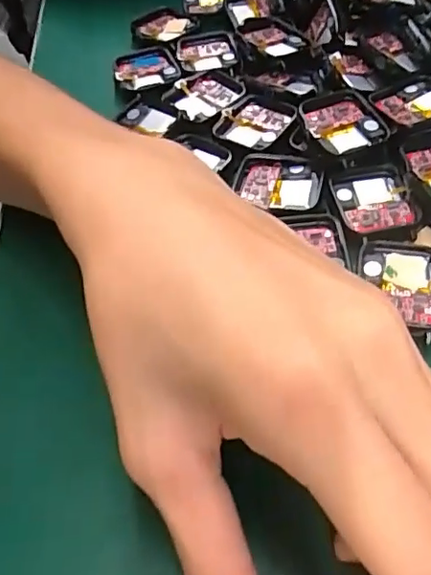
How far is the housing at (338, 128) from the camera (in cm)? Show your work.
Edge pixels: (306, 139), (378, 115)
Actual span ~ 3.8 cm
Apparent span = sqrt((378 - 306)**2 + (139 - 115)**2) = 76 px
Focal length ~ 560 px
Depth = focal length * actual span / apparent span = 560 * 3.8 / 76 = 28.0 cm
